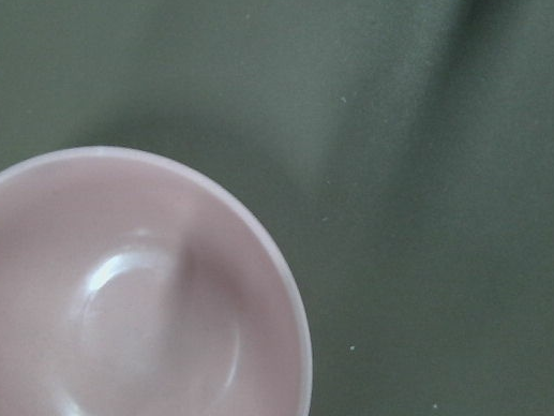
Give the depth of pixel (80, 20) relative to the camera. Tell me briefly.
The image puts pixel (80, 20) at a depth of 9 in.
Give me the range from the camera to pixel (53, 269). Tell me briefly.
Judging by eye, pixel (53, 269) is 7 in from the camera.
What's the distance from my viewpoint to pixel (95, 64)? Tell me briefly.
The range from the camera to pixel (95, 64) is 8 in.
